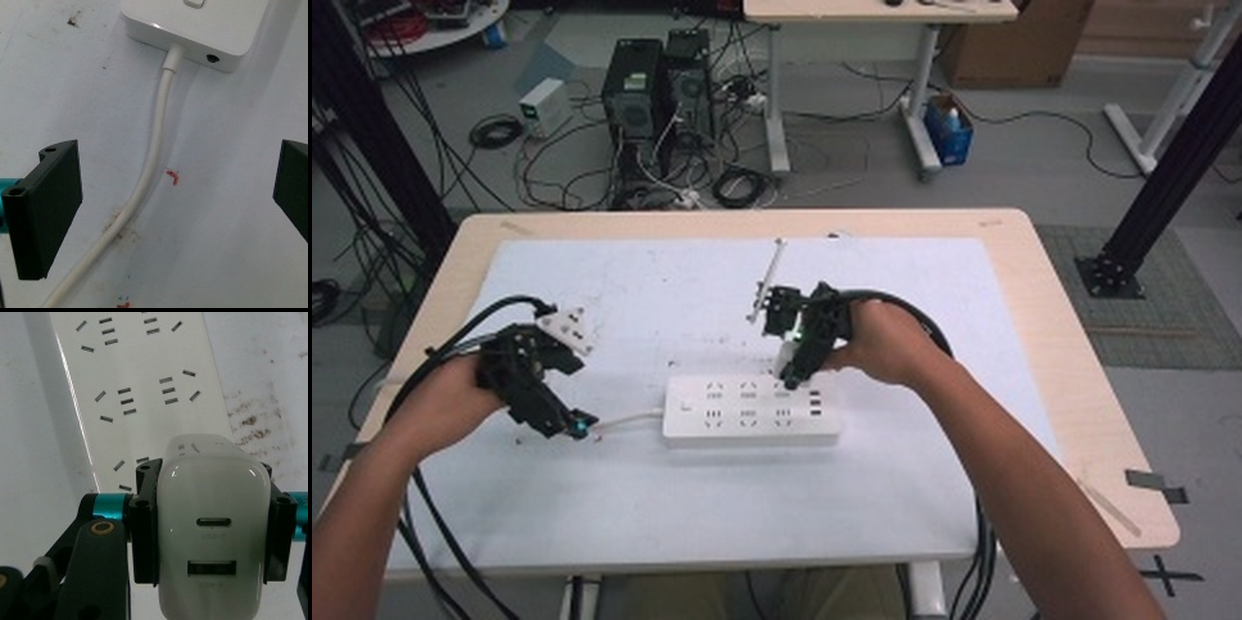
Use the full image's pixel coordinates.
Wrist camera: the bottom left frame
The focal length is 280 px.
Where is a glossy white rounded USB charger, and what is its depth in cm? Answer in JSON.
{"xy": [212, 537], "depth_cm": 7.7}
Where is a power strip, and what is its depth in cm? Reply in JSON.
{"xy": [140, 389], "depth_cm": 16.3}
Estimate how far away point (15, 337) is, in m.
0.187
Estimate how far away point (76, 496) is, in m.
0.192
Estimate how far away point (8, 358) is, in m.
0.187
